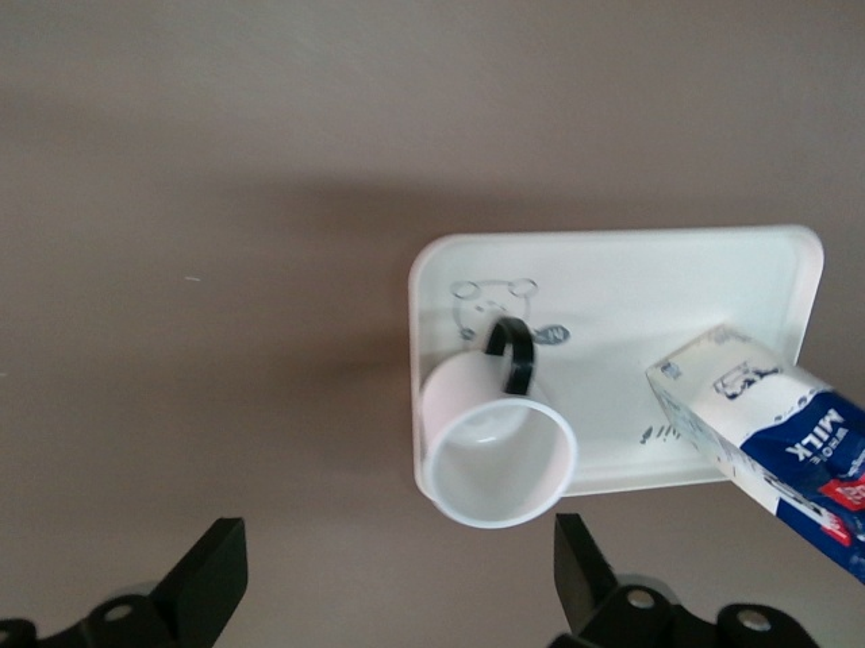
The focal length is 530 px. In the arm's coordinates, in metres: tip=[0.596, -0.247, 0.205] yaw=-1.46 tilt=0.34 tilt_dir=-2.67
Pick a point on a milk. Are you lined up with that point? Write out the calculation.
Milk: pixel (771, 432)
Going straight down, the gripper lands at: (382, 299)
Error right in the picture ≈ 0.219 m
Error up in the picture ≈ -0.056 m
Picture right, in the arm's axes = (cos(yaw), sin(yaw)) = (cos(-1.46), sin(-1.46)) = (0.111, -0.994)
Picture up, in the arm's axes = (-sin(yaw), cos(yaw)) = (0.994, 0.111)
Move = error right × picture right + error up × picture up = 0.219 × (0.111, -0.994) + (-0.056) × (0.994, 0.111) = (-0.031, -0.224) m
New position = tip + move = (0.596, -0.247) + (-0.031, -0.224) = (0.565, -0.471) m
Distance to move = √((-0.031)² + (-0.224)²) = 0.226 m
Lined up (within 0.02 m)? 0.226 ≥ 0.02, so no
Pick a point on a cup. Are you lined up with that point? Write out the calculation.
Cup: pixel (493, 451)
Going straight down, the gripper lands at: (382, 299)
Error right in the picture ≈ 0.079 m
Error up in the picture ≈ -0.129 m
Picture right, in the arm's axes = (cos(yaw), sin(yaw)) = (cos(-1.46), sin(-1.46)) = (0.111, -0.994)
Picture up, in the arm's axes = (-sin(yaw), cos(yaw)) = (0.994, 0.111)
Move = error right × picture right + error up × picture up = 0.079 × (0.111, -0.994) + (-0.129) × (0.994, 0.111) = (-0.119, -0.093) m
New position = tip + move = (0.596, -0.247) + (-0.119, -0.093) = (0.477, -0.340) m
Distance to move = √((-0.119)² + (-0.093)²) = 0.151 m
Lined up (within 0.02 m)? 0.151 ≥ 0.02, so no
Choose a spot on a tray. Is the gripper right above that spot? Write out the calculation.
Tray: pixel (610, 277)
Going straight down, the gripper lands at: (382, 299)
Error right in the picture ≈ 0.164 m
Error up in the picture ≈ 0.007 m
Picture right, in the arm's axes = (cos(yaw), sin(yaw)) = (cos(-1.46), sin(-1.46)) = (0.111, -0.994)
Picture up, in the arm's axes = (-sin(yaw), cos(yaw)) = (0.994, 0.111)
Move = error right × picture right + error up × picture up = 0.164 × (0.111, -0.994) + 0.007 × (0.994, 0.111) = (0.025, -0.162) m
New position = tip + move = (0.596, -0.247) + (0.025, -0.162) = (0.621, -0.409) m
Distance to move = √(0.025² + (-0.162)²) = 0.164 m
Lined up (within 0.02 m)? 0.164 ≥ 0.02, so no
